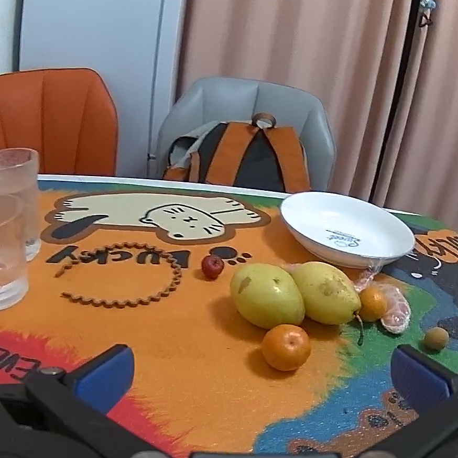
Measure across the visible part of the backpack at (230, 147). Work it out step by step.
True size: about 33.6 cm
Edge pixels: (174, 141), (304, 156)
Size in the image = sqrt((304 - 174)^2 + (156 - 141)^2) = 131 px
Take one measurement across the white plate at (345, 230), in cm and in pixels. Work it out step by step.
True size: about 19.6 cm
Edge pixels: (280, 209), (408, 252)
Size in the image = sqrt((408 - 280)^2 + (252 - 209)^2) = 135 px
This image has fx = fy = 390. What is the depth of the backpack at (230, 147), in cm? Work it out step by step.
Distance = focal length * true size / size in the image = 390 * 33.6 / 131 = 100.0 cm
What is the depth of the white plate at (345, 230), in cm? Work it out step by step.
Distance = focal length * true size / size in the image = 390 * 19.6 / 135 = 56.6 cm
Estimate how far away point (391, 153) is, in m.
1.785
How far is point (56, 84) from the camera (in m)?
0.986
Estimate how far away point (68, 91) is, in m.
0.999
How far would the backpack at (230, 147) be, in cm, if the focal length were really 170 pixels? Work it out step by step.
Distance = focal length * true size / size in the image = 170 * 33.6 / 131 = 43.6 cm
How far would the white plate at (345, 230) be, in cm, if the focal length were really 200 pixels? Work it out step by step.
Distance = focal length * true size / size in the image = 200 * 19.6 / 135 = 29.0 cm
